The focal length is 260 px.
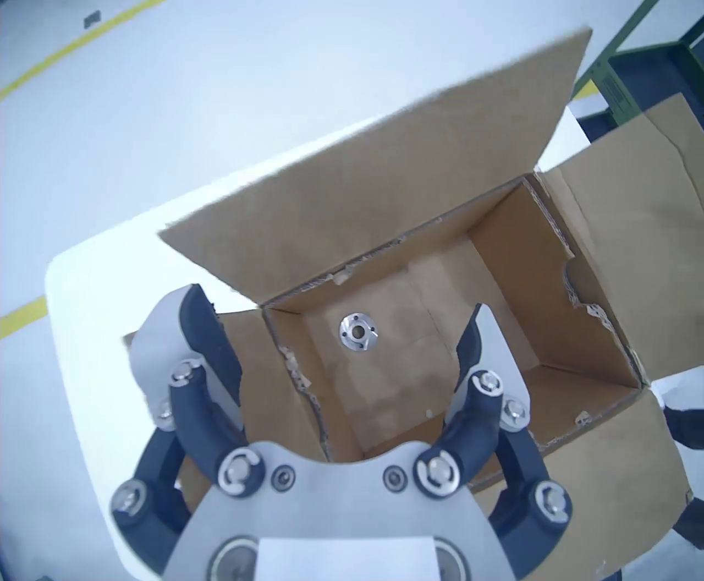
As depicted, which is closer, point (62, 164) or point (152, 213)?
point (152, 213)

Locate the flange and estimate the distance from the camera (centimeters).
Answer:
(356, 332), 39.3 centimeters

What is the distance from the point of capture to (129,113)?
1191 millimetres

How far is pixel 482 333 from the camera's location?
10.2 centimetres

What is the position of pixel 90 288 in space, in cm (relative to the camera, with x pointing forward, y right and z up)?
(43.7, -44.3, 1.0)

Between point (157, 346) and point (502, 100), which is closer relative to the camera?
point (157, 346)

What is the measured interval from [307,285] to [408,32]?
1567 millimetres

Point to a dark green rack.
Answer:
[650, 76]

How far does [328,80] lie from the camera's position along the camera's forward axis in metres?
1.158

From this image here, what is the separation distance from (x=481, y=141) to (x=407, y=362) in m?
0.296

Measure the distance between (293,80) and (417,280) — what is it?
4.179 feet

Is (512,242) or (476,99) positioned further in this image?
(512,242)

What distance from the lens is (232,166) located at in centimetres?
112.8

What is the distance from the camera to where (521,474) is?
0.218 ft

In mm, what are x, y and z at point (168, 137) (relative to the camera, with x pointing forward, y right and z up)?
(1163, -808, 724)

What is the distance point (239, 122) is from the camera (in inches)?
45.40

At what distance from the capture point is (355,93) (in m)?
1.142

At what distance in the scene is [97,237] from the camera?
447 mm

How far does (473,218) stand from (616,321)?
0.177 m
